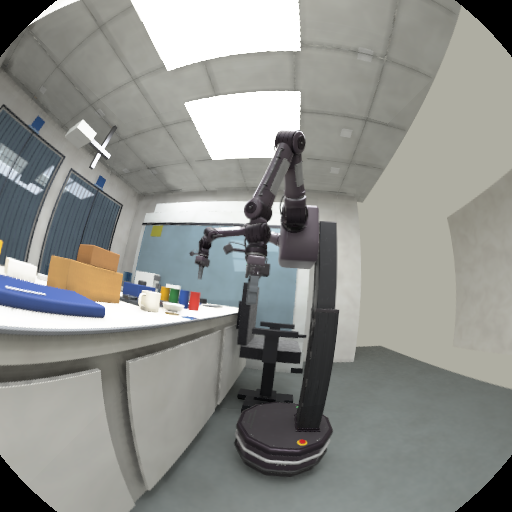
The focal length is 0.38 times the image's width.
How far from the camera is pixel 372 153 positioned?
212.9 cm

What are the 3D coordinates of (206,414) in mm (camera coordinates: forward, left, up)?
(865, 293, -939)

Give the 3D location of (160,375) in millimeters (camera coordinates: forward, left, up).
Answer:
(503, 312, -391)

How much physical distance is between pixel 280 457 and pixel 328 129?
293.1cm

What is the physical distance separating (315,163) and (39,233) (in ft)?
14.489

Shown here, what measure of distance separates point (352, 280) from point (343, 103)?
8.505 feet

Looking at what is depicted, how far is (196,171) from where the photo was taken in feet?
10.226

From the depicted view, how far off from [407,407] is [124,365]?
2.068 meters

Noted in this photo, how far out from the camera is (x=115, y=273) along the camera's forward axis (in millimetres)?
701

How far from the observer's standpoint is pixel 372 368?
7.193 ft

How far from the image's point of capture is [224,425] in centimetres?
97.9

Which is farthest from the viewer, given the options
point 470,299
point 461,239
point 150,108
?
point 461,239

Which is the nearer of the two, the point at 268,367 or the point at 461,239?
the point at 268,367

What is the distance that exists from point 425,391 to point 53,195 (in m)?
5.553

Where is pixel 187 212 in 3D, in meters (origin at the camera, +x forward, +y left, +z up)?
(3.010, 1.120, 0.711)

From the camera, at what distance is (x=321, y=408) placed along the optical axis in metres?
0.708

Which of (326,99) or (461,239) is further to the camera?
(461,239)

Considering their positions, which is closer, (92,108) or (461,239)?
(92,108)

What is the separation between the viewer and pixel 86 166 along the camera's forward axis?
2.325m

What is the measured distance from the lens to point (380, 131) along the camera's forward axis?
5.645 feet

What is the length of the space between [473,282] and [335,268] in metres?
4.194

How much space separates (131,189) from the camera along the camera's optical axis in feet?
12.075

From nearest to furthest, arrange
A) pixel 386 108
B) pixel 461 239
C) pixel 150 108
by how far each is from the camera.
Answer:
pixel 386 108, pixel 150 108, pixel 461 239
